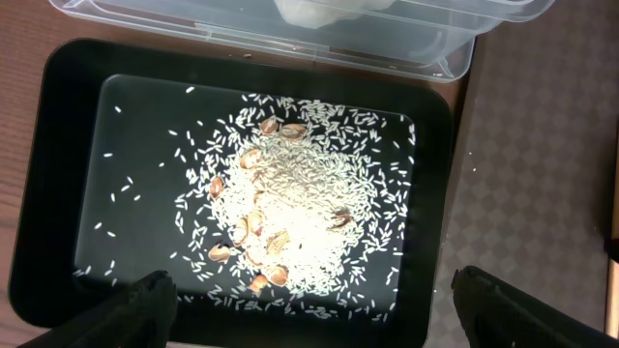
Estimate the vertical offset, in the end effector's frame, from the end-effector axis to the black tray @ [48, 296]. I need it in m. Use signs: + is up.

-0.097

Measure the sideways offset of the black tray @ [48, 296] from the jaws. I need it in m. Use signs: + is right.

-0.180

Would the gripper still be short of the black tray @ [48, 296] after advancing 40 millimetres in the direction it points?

Yes.

